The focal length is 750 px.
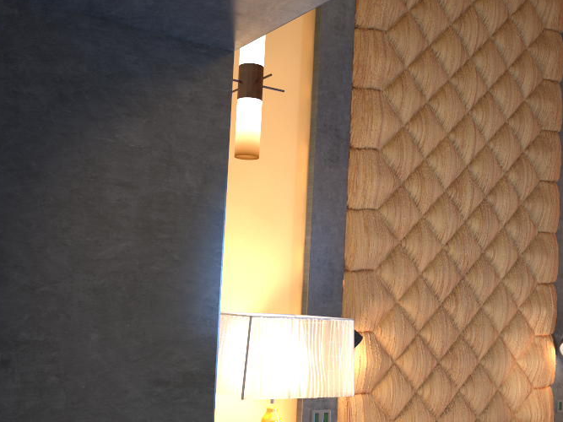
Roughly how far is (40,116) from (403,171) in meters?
2.37

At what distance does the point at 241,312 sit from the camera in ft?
10.1

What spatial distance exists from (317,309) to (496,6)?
198 cm

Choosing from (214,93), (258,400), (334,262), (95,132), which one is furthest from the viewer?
(334,262)

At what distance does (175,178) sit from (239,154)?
770 millimetres

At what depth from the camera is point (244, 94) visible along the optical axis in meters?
2.57

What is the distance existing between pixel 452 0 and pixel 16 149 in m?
2.94

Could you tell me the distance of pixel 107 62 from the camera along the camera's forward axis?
1.73 meters

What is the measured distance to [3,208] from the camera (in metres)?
1.58

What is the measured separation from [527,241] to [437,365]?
929 millimetres

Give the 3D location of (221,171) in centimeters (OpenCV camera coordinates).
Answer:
(-15, -10, 187)

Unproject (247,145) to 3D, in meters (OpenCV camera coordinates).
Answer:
(-0.11, -0.22, 2.55)

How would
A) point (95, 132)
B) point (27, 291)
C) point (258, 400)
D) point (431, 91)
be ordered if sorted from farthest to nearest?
point (431, 91) → point (258, 400) → point (95, 132) → point (27, 291)

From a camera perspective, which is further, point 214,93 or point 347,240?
point 347,240

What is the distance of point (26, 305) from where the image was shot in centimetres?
159

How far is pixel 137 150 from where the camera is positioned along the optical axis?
1.75 meters

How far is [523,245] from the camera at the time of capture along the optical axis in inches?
163

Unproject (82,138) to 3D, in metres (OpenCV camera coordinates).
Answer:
(-0.45, -0.16, 1.68)

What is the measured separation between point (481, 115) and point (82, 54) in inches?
110

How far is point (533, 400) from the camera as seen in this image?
162 inches

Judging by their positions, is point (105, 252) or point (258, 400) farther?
point (258, 400)

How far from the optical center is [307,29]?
3.58 meters
